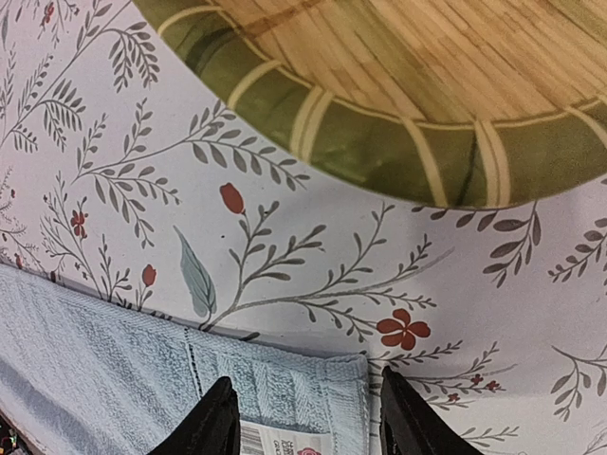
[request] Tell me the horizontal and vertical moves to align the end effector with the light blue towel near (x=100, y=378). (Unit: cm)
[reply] Left by 11.9 centimeters, down by 5.5 centimeters.
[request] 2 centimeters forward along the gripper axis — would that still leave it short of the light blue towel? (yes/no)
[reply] Yes.
